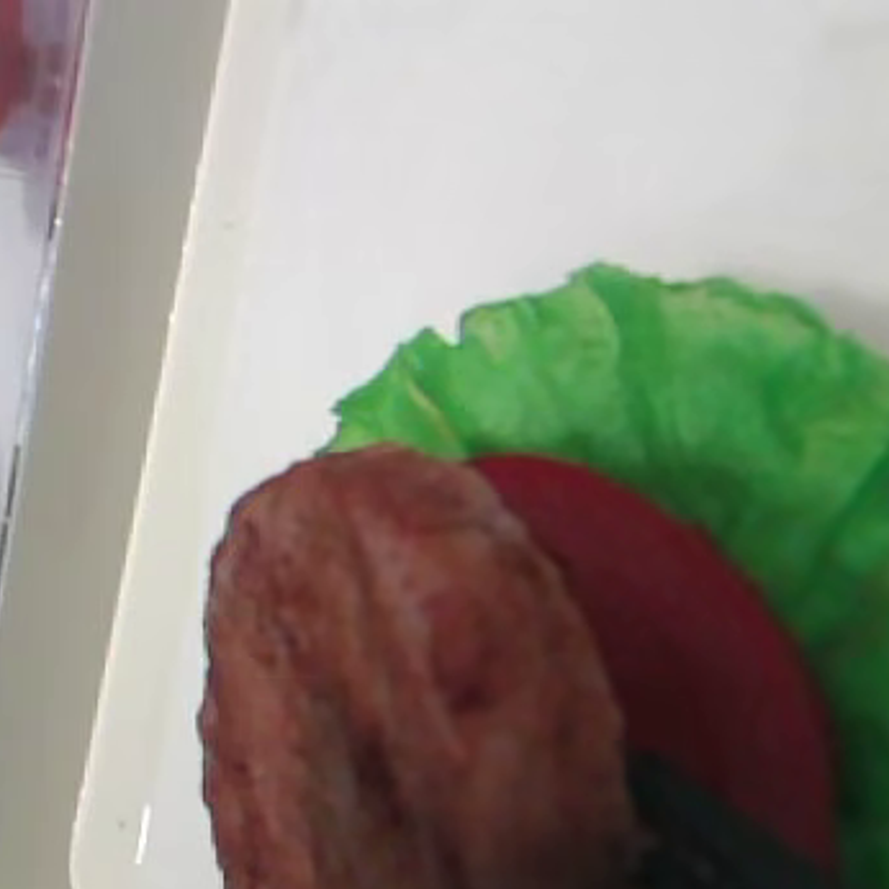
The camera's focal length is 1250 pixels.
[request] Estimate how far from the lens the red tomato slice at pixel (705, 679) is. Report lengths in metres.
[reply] 0.140
